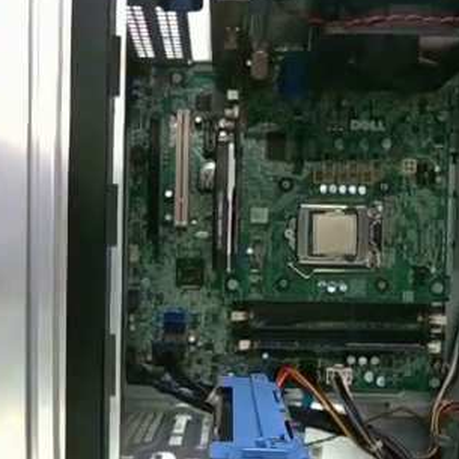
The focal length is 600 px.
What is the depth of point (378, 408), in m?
0.466
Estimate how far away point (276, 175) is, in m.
0.455
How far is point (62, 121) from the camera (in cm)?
47.7
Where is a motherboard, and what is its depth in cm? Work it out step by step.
Pixel: (289, 217)
Edges: (282, 363), (292, 98)
Size in pixels = √((292 − 282)² + (363 − 98)²) = 265 px
Actual size ≈ 20.2 cm
Distance = focal length × actual size ÷ size in pixels = 600 × 20.2 ÷ 265 = 45.7 cm
